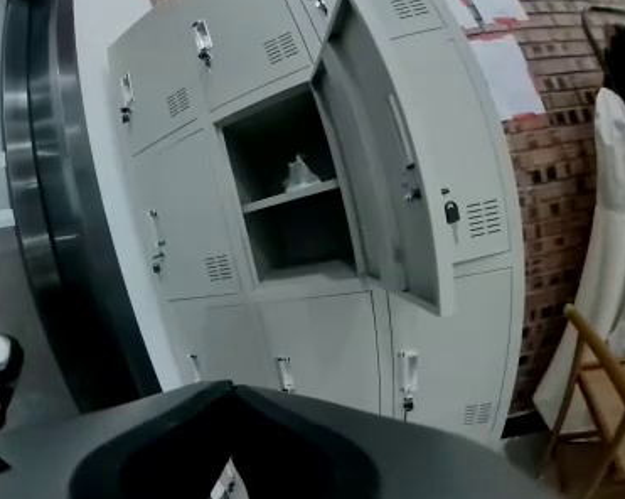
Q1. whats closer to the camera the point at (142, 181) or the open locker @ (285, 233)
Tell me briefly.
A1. The point at (142, 181) is the nearer one.

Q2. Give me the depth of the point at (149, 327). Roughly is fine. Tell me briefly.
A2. 62 centimeters, roughly.

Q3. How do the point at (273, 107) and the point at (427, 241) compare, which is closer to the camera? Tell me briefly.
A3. The nearer one is the point at (427, 241).

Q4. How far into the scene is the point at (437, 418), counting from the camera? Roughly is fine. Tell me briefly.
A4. 56 centimeters.

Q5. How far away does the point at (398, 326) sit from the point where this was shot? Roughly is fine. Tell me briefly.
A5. Roughly 55 centimeters.

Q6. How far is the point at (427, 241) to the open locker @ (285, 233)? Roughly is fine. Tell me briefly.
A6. Approximately 71 centimeters.

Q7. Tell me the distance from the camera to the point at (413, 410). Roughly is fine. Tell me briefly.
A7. The depth is 57 centimeters.

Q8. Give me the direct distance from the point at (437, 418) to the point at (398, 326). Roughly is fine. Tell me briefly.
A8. Roughly 28 centimeters in a straight line.

